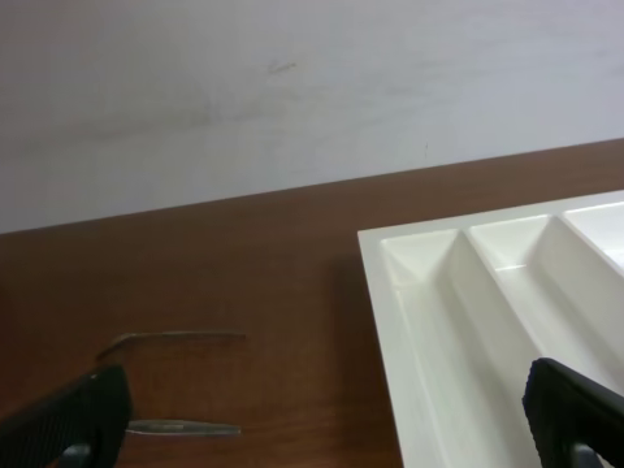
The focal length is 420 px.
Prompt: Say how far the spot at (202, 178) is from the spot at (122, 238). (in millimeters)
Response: About 137 millimeters

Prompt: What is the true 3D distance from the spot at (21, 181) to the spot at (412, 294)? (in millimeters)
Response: About 584 millimeters

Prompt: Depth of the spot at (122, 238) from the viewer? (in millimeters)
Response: About 589 millimeters

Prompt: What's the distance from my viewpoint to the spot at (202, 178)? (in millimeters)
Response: About 626 millimeters

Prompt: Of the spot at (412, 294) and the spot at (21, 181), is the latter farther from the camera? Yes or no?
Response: Yes

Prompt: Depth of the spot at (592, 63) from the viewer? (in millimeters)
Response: About 545 millimeters

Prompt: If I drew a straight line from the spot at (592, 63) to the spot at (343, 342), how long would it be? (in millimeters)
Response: About 511 millimeters

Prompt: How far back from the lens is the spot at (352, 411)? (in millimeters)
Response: About 297 millimeters

